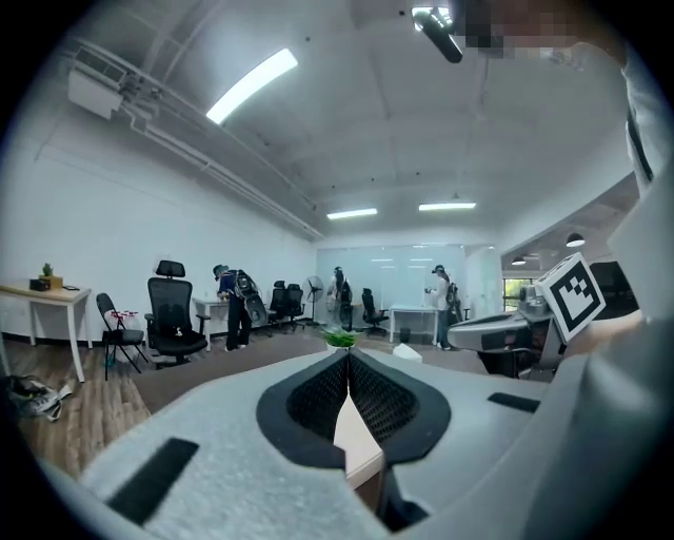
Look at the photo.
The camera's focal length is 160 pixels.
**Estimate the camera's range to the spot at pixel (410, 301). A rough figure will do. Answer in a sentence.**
Relative to the camera, the spot at pixel (410, 301) sits at a depth of 408 centimetres.

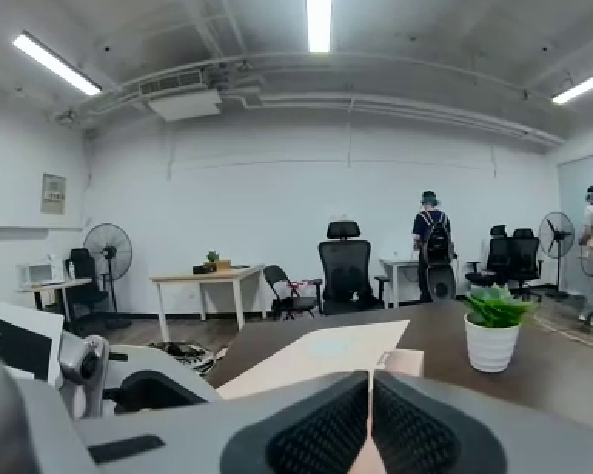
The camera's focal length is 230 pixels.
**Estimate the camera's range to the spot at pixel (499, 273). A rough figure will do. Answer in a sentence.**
Relative to the camera, the spot at pixel (499, 273) sits at a depth of 251 centimetres.

